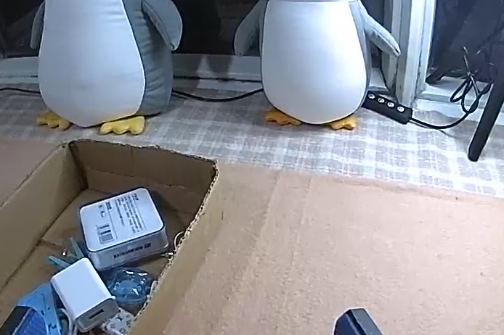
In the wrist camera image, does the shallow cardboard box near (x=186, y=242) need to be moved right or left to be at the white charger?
left
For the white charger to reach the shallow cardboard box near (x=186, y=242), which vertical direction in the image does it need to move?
up
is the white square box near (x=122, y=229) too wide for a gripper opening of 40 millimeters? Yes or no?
yes
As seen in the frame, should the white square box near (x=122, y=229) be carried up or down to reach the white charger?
down
